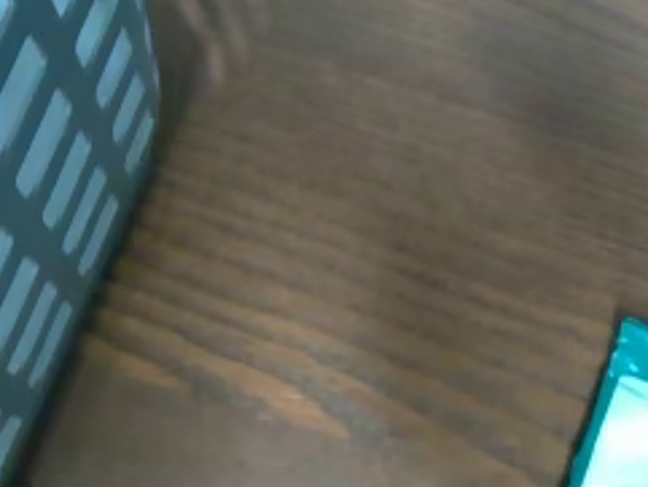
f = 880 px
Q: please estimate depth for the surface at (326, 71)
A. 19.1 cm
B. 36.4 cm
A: B
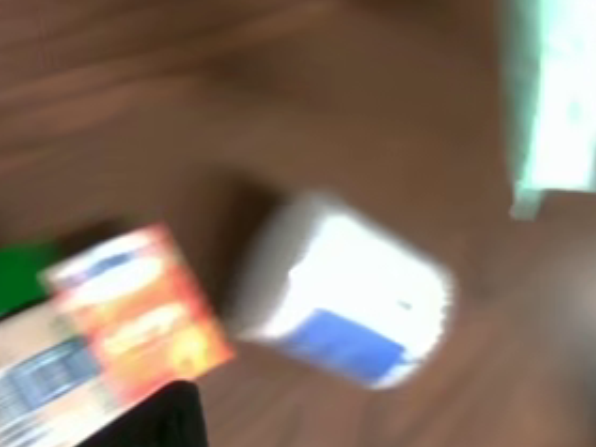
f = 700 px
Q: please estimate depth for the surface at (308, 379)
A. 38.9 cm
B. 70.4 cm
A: A
